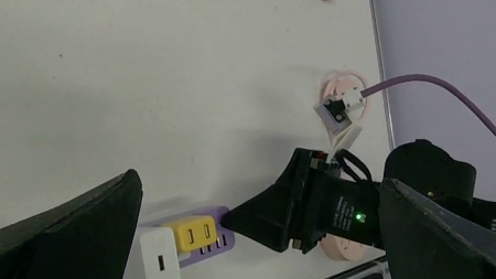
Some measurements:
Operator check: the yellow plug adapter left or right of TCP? left
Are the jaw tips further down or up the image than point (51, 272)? up
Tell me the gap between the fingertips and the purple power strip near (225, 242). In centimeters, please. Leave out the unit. 33.4
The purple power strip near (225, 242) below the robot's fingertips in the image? yes
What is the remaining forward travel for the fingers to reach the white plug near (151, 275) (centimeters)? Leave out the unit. 4.7
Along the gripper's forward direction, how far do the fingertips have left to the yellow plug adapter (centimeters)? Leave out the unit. 9.7
